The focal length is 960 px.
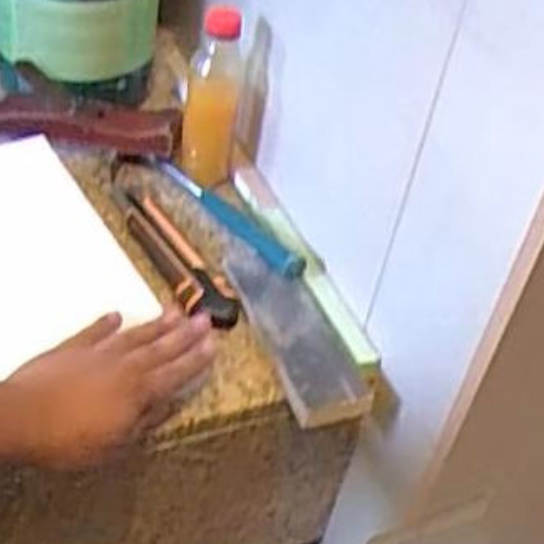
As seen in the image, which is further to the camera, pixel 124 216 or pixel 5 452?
pixel 124 216

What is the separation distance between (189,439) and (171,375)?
0.09 meters

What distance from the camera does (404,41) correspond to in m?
0.95

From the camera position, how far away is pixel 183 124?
933mm

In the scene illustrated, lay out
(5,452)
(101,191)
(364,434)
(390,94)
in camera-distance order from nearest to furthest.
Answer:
1. (5,452)
2. (364,434)
3. (101,191)
4. (390,94)

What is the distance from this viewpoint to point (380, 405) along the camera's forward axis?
797 mm

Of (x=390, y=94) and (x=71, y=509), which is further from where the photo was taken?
(x=390, y=94)

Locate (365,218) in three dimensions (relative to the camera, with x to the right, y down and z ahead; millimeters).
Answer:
(111, -64, 1143)

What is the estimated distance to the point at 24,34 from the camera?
965mm

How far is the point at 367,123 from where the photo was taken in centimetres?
107.8

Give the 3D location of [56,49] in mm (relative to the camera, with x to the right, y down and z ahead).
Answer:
(-219, -226, 966)

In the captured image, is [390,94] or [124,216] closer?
[124,216]

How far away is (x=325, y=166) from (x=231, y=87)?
0.904 ft

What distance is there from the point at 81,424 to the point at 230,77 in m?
0.40

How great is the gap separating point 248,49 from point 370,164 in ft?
0.83

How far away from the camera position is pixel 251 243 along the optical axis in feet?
2.86

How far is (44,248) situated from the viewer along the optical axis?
0.91 m

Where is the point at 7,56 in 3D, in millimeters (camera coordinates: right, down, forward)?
(-271, -222, 975)

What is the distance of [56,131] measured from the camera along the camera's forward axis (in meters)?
0.95

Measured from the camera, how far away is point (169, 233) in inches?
34.14

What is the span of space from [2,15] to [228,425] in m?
0.49

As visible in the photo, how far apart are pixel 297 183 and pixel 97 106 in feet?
1.07

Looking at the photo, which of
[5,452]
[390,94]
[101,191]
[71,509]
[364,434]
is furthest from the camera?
[390,94]
